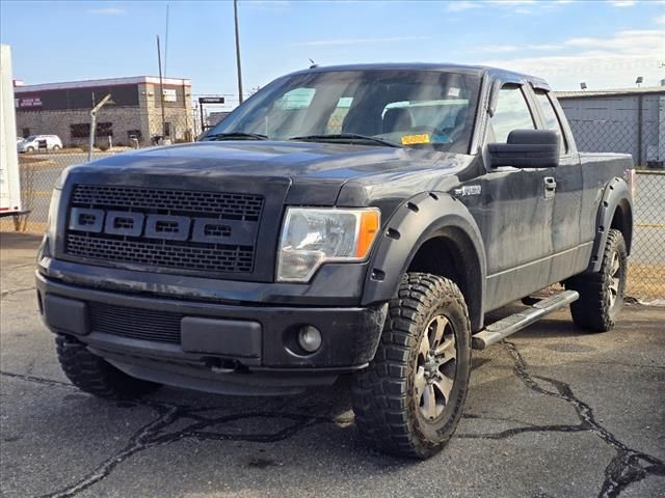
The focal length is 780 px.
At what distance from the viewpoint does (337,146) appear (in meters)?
4.15

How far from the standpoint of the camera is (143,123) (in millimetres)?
61531

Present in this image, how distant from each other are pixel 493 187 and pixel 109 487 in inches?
101

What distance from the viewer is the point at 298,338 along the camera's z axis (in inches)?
130

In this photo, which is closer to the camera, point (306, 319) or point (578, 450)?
point (306, 319)

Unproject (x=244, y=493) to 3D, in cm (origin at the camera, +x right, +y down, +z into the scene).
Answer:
(-39, 108, 341)

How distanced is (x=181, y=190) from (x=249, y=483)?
1356mm

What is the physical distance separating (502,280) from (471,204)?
0.66 m

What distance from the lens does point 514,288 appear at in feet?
15.7

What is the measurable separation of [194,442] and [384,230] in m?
1.56

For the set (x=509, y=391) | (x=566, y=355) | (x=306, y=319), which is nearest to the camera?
(x=306, y=319)

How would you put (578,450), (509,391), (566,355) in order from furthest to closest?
(566,355)
(509,391)
(578,450)

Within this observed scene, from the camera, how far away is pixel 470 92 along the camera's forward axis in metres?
4.68

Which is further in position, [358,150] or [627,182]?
[627,182]

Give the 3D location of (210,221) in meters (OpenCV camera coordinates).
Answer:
(-0.53, -0.12, 3.37)

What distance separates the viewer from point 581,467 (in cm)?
366

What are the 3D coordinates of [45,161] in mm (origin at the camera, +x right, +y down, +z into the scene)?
(-8981, -2745, 24250)

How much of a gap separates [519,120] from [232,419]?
2711 mm

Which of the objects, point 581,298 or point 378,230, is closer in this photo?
point 378,230

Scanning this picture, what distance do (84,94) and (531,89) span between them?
74392 millimetres

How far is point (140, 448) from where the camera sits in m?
3.93

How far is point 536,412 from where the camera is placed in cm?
445

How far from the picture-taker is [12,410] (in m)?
4.53
